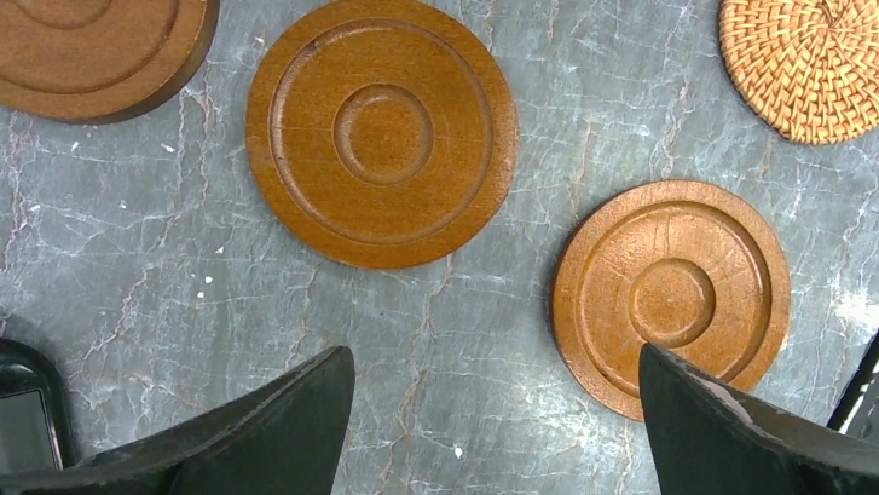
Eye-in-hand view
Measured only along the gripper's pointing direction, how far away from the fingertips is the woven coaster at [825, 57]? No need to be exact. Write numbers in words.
fifteen centimetres
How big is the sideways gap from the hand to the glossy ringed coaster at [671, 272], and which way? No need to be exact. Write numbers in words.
right by eight centimetres
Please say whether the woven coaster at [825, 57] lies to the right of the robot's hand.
yes
